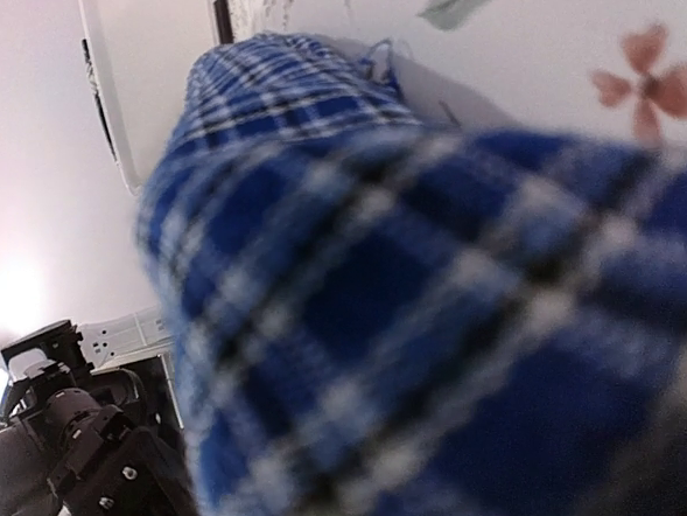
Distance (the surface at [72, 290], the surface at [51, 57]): 50 cm.
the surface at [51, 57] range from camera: 51 cm.
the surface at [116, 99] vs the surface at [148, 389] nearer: The surface at [116, 99].
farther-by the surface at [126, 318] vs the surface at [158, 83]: 13 cm.
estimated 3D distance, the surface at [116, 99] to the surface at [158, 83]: 5 cm.
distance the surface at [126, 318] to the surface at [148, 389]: 70 cm.
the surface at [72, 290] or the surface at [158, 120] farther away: The surface at [72, 290].
